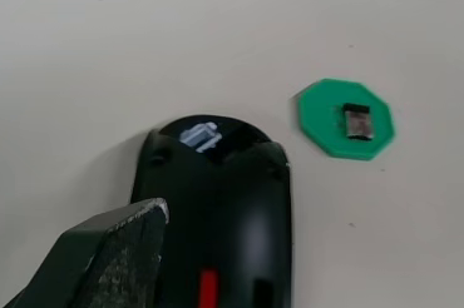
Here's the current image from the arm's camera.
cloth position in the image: no cloth in this image
